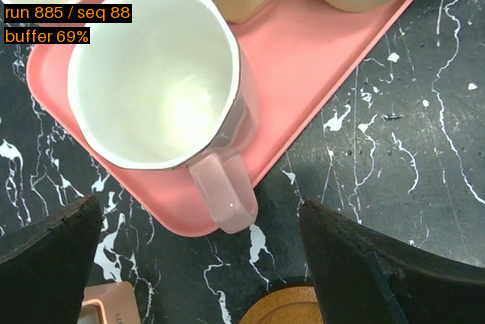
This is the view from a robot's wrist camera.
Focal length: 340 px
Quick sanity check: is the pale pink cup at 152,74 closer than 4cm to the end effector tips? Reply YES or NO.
NO.
